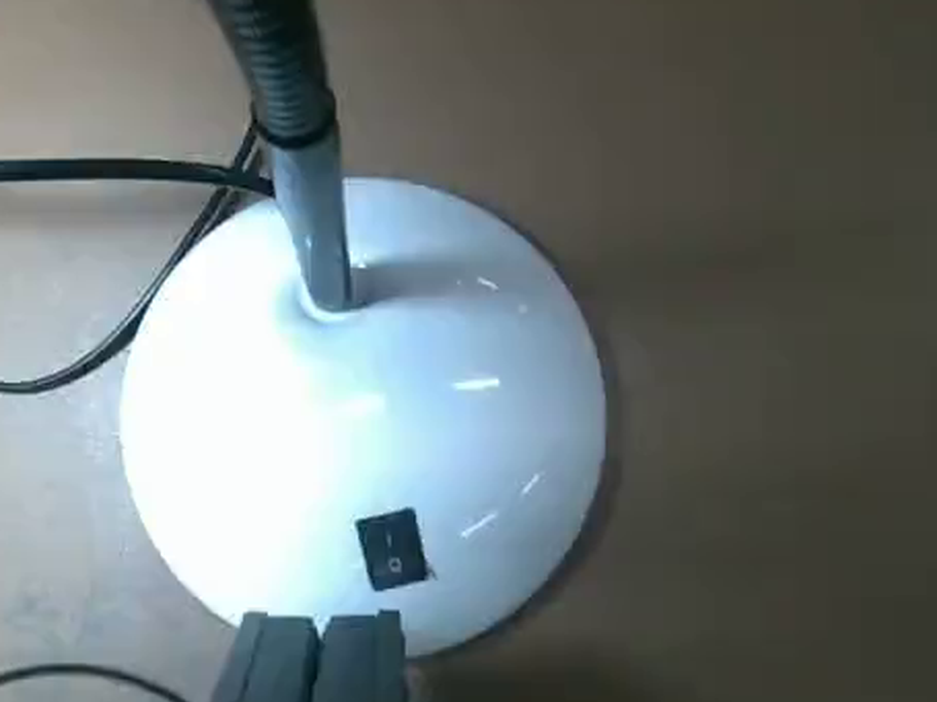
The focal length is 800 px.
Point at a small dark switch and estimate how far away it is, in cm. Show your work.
Pixel: (392, 550)
Edges: (384, 513), (400, 585)
Apparent size = √((400 − 384)² + (585 − 513)²) = 74 px
True size ≈ 2.0 cm
Distance = focal length × true size ÷ apparent size = 800 × 2.0 ÷ 74 = 21.6 cm
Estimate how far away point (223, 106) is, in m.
0.245
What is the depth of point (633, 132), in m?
0.242
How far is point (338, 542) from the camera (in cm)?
22.0
